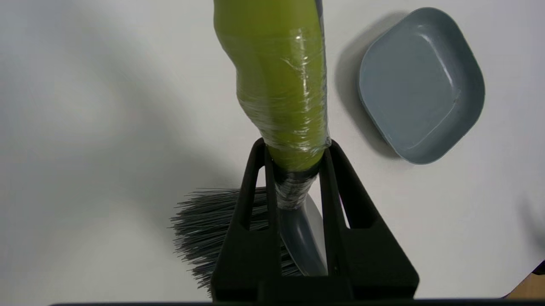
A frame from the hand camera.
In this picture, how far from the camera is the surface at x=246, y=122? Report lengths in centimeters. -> 24.2
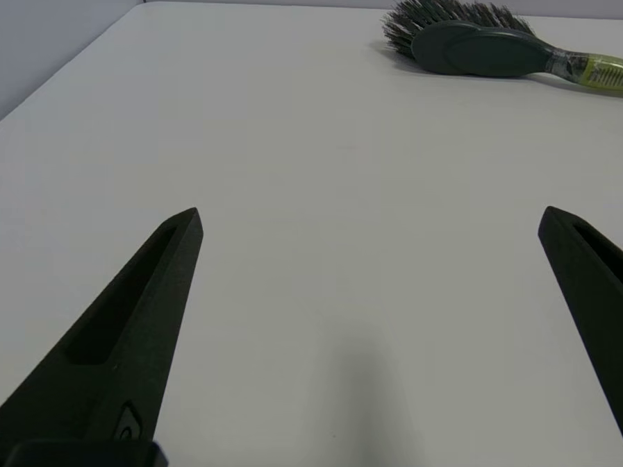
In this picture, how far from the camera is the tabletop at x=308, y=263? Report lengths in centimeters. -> 24.7
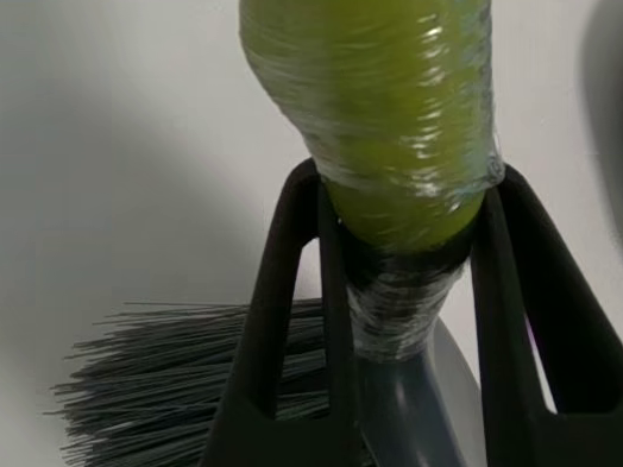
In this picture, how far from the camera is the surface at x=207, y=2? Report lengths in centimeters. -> 22.2
